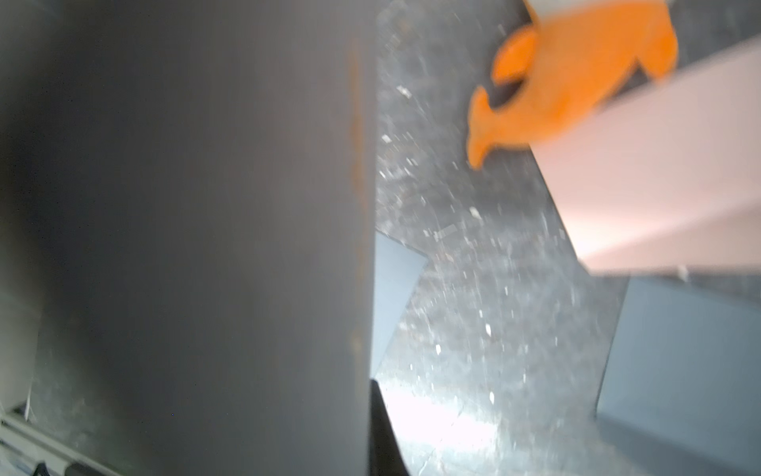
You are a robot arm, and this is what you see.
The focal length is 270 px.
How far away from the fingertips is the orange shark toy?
The fingertips are 0.256 metres from the orange shark toy.
